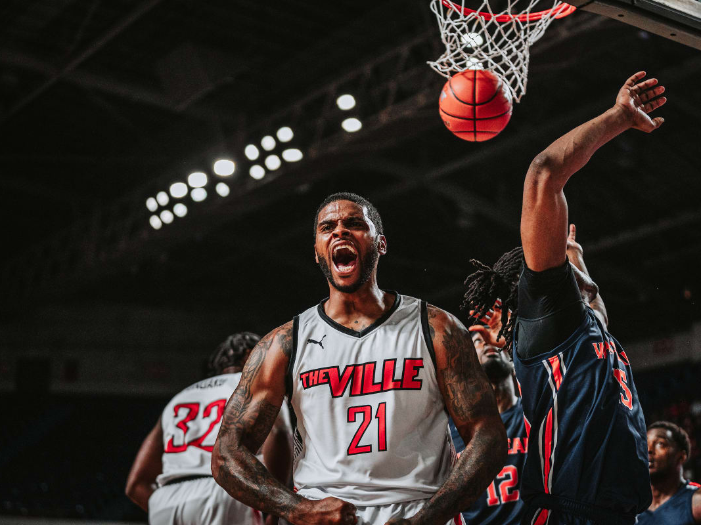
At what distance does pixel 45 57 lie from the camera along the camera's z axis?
1077 centimetres

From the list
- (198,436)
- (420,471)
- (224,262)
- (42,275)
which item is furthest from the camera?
(224,262)

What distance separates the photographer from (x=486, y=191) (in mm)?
14372

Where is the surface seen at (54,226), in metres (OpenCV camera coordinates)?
(-5.28, -0.64, 15.66)

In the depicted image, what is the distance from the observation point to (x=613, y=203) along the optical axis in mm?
14283

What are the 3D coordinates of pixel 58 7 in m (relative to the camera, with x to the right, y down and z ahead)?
(-3.26, -2.85, 9.80)

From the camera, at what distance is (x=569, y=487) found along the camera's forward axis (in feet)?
9.04

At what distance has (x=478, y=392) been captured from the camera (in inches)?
106

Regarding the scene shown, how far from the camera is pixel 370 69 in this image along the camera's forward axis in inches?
393

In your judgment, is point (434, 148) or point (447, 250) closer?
point (434, 148)

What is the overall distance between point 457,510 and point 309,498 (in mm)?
443

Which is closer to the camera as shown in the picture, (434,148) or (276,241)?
(434,148)

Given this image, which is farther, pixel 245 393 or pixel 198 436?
pixel 198 436

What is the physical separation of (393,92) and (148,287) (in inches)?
424

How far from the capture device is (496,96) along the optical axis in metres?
4.71

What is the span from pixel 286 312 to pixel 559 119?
918cm

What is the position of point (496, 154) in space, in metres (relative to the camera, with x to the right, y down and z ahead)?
(2.12, -1.57, 12.61)

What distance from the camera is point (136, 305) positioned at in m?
19.7

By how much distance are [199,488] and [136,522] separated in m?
13.9

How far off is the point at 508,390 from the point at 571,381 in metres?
1.27

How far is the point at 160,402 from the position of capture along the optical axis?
19681 mm

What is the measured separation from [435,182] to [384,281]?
479cm

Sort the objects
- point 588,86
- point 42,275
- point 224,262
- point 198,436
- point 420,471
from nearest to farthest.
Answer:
point 420,471 < point 198,436 < point 588,86 < point 42,275 < point 224,262
